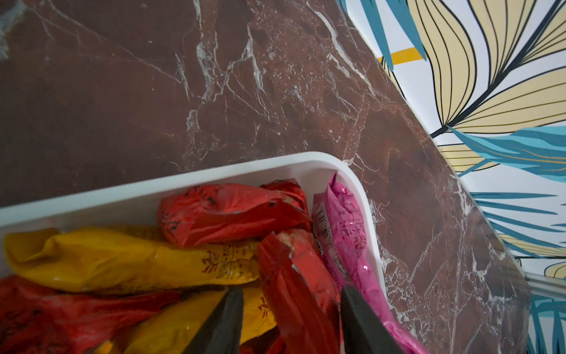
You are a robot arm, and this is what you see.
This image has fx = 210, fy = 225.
Give me the depth of the upright red tea bag at <297, 281>. (in m) Number only. 0.088
Give me the depth of point <365, 157>. (in m) Number only. 0.260
Give me the depth of point <495, 232>. (in m) Number only. 0.441
Give me the depth of point <428, 142>. (in m) Number only. 0.331
Give me the depth of point <109, 102>. (in m) Number only. 0.147
Give me the depth of point <359, 199>. (in m) Number only. 0.158
